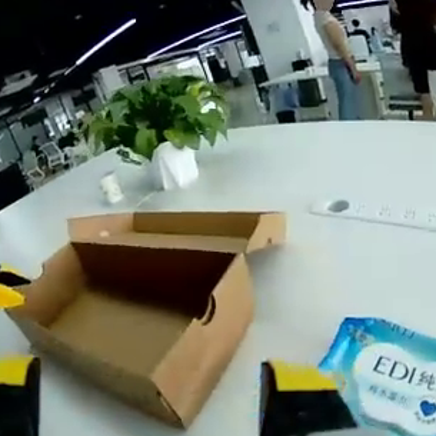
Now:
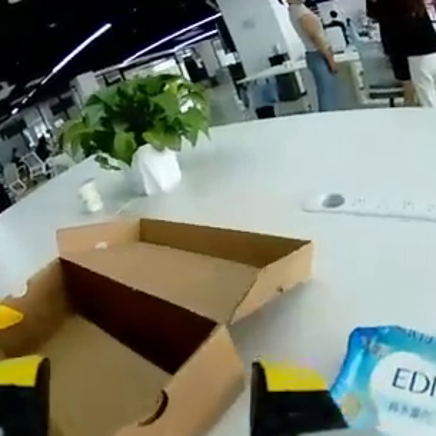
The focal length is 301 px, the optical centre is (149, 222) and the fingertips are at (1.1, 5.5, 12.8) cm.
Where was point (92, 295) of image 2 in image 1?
[109, 275]
